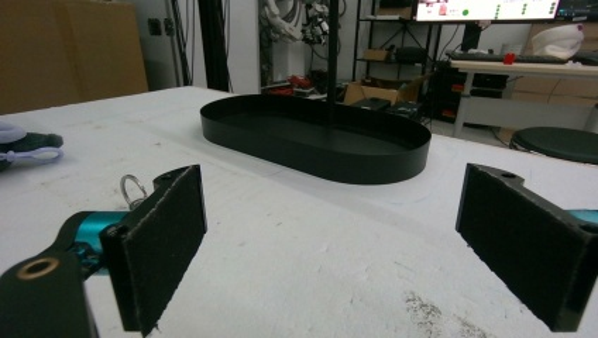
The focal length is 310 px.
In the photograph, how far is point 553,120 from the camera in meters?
1.432

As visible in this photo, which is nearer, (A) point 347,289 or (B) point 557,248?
(B) point 557,248

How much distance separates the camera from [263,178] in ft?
0.947

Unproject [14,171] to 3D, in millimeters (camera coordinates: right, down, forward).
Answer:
(-278, 3, 298)

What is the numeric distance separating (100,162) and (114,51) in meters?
1.907

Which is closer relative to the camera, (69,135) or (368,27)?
(69,135)

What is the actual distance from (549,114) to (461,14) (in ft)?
2.058

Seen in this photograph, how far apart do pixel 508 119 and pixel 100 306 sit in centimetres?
181.7

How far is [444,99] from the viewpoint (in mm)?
2540

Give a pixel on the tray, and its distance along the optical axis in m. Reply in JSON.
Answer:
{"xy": [318, 133], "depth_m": 0.402}

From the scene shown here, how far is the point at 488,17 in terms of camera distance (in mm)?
1408

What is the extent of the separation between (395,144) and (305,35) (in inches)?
111.39

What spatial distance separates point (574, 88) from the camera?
5.522 feet

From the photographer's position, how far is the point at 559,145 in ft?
2.865

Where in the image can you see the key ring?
(133, 189)

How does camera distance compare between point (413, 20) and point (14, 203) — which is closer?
point (14, 203)

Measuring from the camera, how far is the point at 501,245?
0.081 metres

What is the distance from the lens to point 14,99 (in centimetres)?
149.1

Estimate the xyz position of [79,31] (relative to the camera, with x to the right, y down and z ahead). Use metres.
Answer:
(-1.195, -0.747, 1.657)
